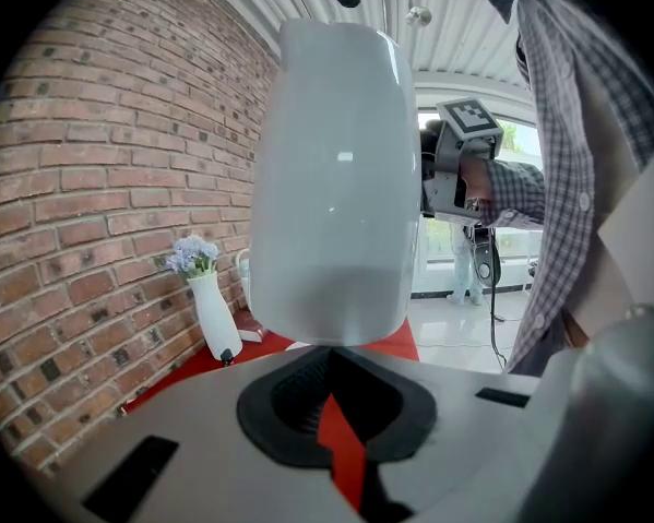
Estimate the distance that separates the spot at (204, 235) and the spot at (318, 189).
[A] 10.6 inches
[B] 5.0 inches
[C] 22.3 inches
C
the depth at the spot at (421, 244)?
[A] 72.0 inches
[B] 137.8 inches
A
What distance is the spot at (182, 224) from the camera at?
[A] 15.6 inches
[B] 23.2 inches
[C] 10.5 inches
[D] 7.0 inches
A
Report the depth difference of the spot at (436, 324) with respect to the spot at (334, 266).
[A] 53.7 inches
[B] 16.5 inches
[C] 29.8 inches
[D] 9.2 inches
A
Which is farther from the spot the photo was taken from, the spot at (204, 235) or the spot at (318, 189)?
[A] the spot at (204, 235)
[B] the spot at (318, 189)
A
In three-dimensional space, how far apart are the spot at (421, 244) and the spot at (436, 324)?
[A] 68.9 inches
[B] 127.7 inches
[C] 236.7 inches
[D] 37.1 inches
D
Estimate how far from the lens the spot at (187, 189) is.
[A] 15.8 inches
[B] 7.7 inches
A
